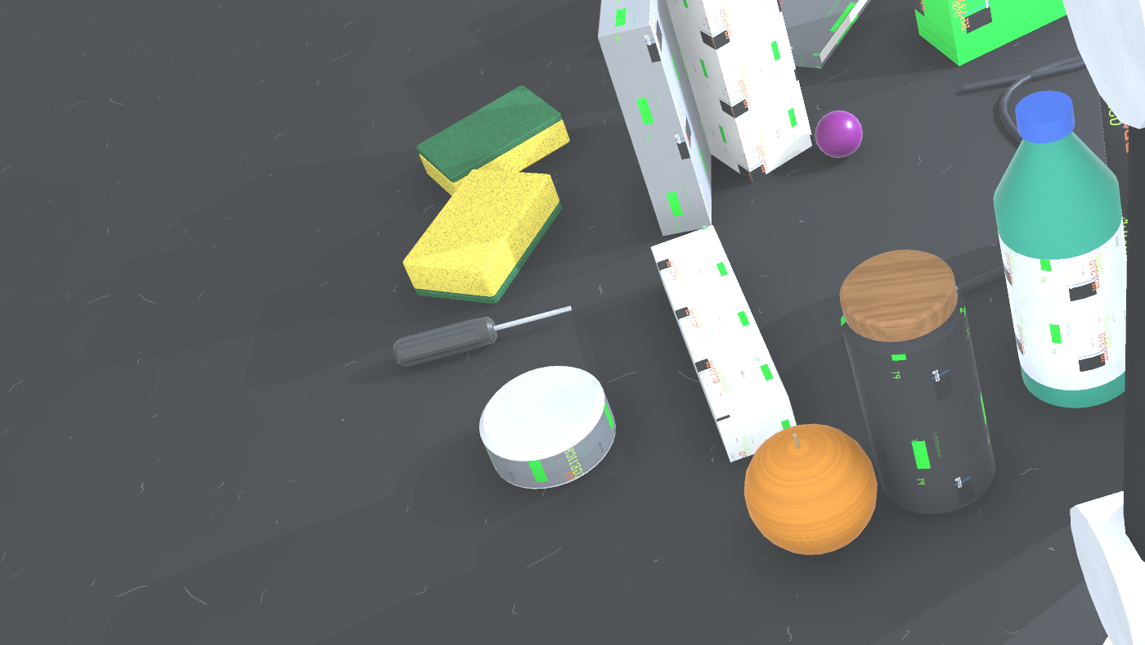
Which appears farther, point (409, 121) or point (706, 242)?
point (409, 121)

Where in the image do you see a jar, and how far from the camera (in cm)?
[918, 381], 90.7 cm

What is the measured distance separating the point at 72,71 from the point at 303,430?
71.4 cm

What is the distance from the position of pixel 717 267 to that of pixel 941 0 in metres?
0.303

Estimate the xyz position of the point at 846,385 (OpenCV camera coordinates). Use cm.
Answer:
(17.4, 4.0, 108.2)

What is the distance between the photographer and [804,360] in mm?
1110

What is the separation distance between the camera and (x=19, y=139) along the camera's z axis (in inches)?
65.68

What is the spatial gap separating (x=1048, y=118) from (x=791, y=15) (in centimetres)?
52.3

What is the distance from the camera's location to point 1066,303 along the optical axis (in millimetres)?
958

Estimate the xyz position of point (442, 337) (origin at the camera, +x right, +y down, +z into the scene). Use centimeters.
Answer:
(-9.2, 1.1, 120.7)

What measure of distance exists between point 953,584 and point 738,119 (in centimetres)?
42.4

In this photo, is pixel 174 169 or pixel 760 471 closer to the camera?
pixel 760 471

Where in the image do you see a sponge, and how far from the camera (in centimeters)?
(483,236), 125.9 centimeters

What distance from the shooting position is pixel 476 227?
1.270 m

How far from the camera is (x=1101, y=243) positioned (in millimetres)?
935

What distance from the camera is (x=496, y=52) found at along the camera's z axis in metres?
1.525

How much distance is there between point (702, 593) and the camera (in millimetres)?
988

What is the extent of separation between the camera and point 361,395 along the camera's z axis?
1.215 m

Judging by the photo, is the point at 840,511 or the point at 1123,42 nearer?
the point at 1123,42
